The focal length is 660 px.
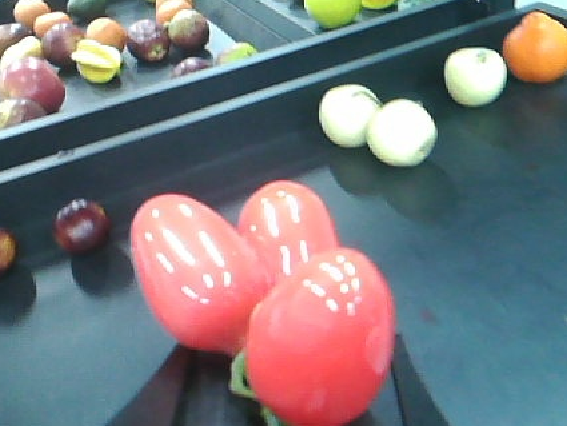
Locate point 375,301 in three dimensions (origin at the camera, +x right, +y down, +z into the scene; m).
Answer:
(0.014, 0.014, 0.102)

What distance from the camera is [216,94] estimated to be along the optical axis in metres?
0.96

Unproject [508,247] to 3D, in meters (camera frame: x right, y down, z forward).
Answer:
(0.228, 0.035, 0.662)

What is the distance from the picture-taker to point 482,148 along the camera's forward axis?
821 millimetres

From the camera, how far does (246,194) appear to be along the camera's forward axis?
81.3 cm

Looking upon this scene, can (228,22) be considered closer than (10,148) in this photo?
No

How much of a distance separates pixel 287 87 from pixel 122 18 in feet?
2.25

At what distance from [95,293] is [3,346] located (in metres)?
0.10

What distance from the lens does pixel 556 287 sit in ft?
2.00

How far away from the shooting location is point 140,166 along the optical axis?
2.787 feet

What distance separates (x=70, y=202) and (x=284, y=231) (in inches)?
28.86

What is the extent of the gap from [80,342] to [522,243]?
1.478ft

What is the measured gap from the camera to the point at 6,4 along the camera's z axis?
144.0cm

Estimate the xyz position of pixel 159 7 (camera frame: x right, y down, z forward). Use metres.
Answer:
(-0.237, -0.393, 1.258)

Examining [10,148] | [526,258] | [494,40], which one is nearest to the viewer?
[526,258]

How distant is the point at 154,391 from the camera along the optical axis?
0.11 meters

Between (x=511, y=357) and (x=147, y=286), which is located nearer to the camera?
(x=147, y=286)

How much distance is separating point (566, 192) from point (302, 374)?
699mm

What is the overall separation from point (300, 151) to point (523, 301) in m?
0.38

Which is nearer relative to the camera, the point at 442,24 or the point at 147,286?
the point at 147,286

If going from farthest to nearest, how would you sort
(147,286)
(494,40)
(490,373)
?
(494,40) > (490,373) > (147,286)

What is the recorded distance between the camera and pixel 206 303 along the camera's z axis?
0.390ft

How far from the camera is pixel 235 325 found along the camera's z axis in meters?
0.12
